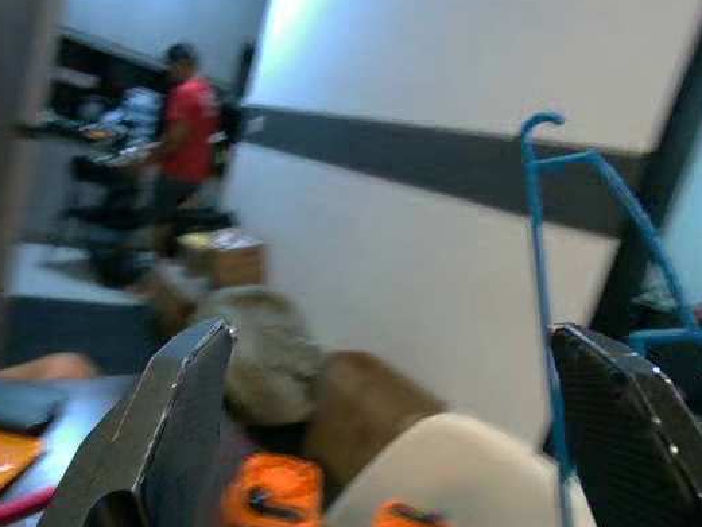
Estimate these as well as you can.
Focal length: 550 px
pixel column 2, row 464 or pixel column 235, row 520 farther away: Pixel column 2, row 464
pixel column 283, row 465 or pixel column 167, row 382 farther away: Pixel column 283, row 465
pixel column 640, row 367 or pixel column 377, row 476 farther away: Pixel column 377, row 476
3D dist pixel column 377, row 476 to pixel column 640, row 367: 680mm
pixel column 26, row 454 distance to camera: 518mm
